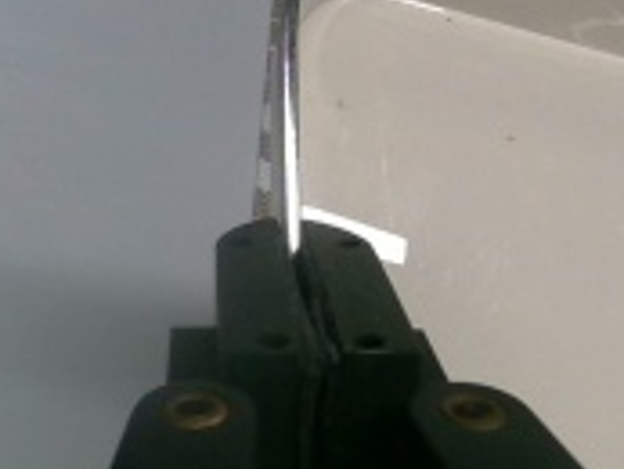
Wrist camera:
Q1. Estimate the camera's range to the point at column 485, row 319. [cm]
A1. Approximately 17.9 cm.

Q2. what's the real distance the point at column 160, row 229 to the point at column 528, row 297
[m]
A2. About 0.116 m, straight-line.

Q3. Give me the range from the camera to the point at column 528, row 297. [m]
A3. Roughly 0.185 m.

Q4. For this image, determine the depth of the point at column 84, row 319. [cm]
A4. Its depth is about 22.4 cm.

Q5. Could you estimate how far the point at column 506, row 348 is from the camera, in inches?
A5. Close to 7.1 in.

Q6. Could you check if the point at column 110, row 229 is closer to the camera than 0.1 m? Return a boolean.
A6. false

